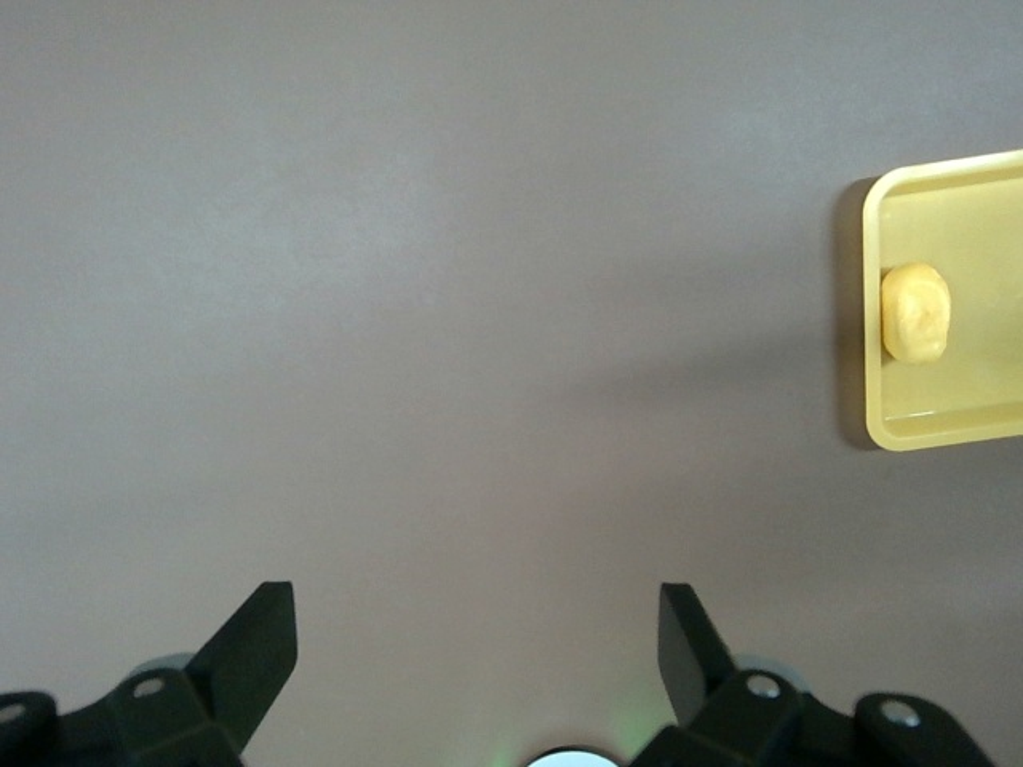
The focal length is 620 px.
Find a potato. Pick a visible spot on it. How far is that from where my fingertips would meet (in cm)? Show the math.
Where the fingertips would meet: at (477, 624), depth ≈ 16.4 cm
Potato: at (916, 312), depth ≈ 54.5 cm
Forward = object depth - fingertip depth = 54.5 - 16.4 = 38.1 cm
Right of the fingertips ≈ 36.6 cm
Down from the fingertips ≈ -13.1 cm
Total distance = √(forward² + right² + down²) = √(38.1² + 36.6² + (-13.1)²) = 54.4 cm
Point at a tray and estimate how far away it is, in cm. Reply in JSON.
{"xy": [943, 427], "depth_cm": 58.6}
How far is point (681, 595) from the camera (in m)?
0.139
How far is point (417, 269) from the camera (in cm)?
57.7
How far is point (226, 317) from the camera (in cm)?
58.5
